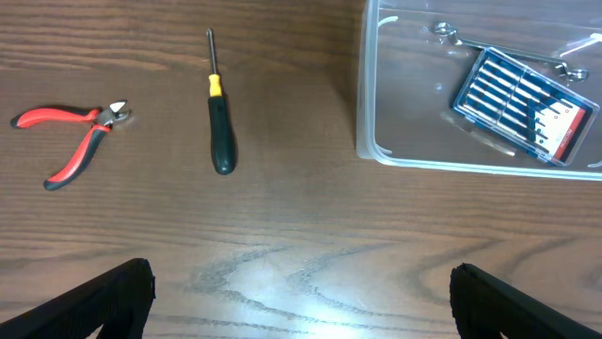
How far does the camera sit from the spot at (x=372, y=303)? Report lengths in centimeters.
approx. 31.2 cm
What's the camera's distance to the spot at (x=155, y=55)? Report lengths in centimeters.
approx. 31.4 cm
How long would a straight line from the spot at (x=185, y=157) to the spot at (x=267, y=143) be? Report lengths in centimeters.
approx. 8.5 cm
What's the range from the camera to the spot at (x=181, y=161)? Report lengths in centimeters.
approx. 31.1 cm
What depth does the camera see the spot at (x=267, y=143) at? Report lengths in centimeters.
approx. 31.5 cm
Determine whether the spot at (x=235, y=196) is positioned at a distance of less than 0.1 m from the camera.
no
